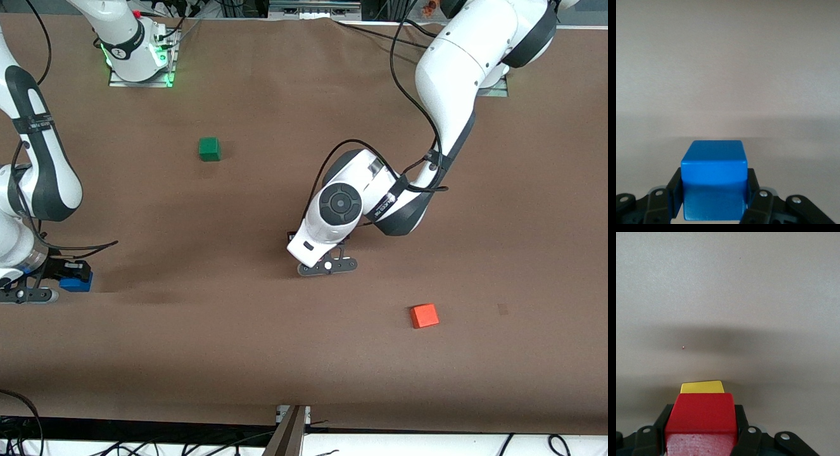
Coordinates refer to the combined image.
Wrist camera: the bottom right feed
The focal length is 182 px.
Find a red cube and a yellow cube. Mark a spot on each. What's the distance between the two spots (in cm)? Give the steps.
Red cube: at (701, 419), depth ≈ 13.4 cm
Yellow cube: at (701, 387), depth ≈ 21.5 cm
Difference across the image ≈ 0.8 cm
Depth difference = 21.5 - 13.4 = 8.1 cm
Straight-line distance = √(difference across the image² + depth difference²) = √(0.8² + 8.1²) = 8.1 cm
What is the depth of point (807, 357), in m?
0.236
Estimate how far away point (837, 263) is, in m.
0.211
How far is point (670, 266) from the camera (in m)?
0.195
